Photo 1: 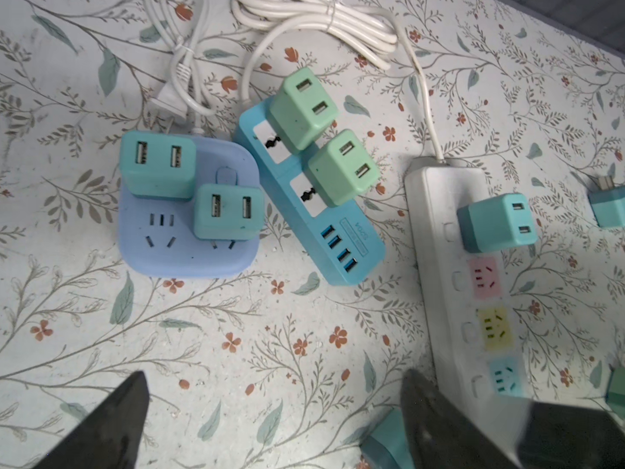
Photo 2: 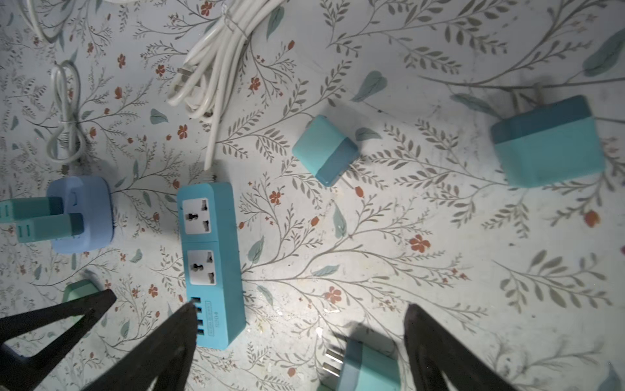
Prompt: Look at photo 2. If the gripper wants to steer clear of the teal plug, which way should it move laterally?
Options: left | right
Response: right

